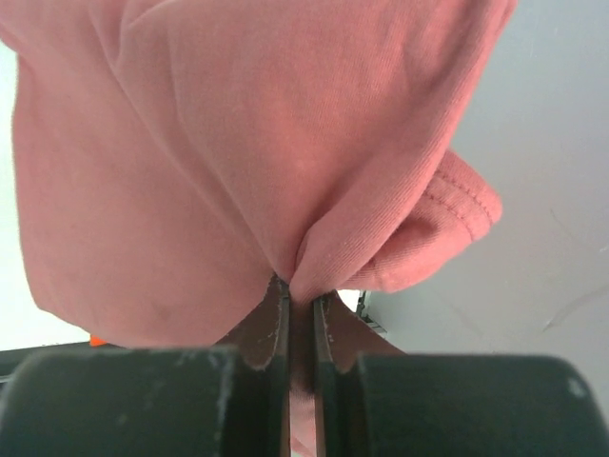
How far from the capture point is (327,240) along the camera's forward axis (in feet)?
0.37

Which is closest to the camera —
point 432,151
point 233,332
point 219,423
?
point 219,423

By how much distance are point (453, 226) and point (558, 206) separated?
24.4 centimetres

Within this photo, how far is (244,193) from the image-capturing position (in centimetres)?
14.3

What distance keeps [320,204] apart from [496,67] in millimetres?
320

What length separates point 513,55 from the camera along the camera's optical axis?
0.34m

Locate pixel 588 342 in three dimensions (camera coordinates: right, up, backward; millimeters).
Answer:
(226, -87, -294)

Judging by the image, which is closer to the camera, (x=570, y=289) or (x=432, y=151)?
(x=432, y=151)

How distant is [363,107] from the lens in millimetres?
132

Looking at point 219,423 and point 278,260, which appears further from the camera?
point 278,260

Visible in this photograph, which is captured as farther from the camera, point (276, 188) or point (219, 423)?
point (276, 188)

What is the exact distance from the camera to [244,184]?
14.2 cm

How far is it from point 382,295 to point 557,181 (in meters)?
0.27

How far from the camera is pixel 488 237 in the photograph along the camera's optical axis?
36.9 cm

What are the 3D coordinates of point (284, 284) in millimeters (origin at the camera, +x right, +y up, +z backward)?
(-7, -17, -127)

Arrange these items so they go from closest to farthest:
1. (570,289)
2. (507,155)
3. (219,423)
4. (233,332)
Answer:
(219,423), (233,332), (570,289), (507,155)

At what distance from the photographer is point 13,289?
0.31 metres

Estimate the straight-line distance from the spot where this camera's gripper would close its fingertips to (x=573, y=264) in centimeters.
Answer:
26.9

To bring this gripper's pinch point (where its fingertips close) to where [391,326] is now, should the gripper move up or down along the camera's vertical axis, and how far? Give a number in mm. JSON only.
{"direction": "down", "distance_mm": 108}

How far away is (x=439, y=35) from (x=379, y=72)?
22 mm

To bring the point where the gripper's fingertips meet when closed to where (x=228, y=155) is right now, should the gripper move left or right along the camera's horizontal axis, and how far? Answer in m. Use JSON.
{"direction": "left", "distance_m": 0.028}

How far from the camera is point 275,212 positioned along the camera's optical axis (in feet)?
0.45

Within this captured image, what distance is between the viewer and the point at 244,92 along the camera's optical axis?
138mm

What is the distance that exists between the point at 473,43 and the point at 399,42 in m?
0.02

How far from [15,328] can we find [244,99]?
32.4 cm

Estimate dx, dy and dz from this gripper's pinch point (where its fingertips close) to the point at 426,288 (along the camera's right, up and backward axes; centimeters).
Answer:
(14.7, -4.9, -29.6)

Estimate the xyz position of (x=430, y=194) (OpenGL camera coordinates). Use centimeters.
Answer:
(4.4, 1.4, -13.0)
